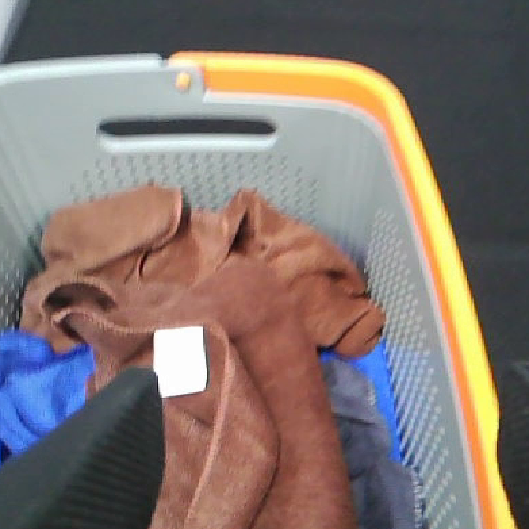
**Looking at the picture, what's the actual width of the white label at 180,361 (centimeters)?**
2.7 centimeters.

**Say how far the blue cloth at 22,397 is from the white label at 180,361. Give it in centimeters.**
9.5 centimeters.

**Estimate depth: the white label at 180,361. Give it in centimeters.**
35.0 centimeters.

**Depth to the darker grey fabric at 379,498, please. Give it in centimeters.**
35.3 centimeters.

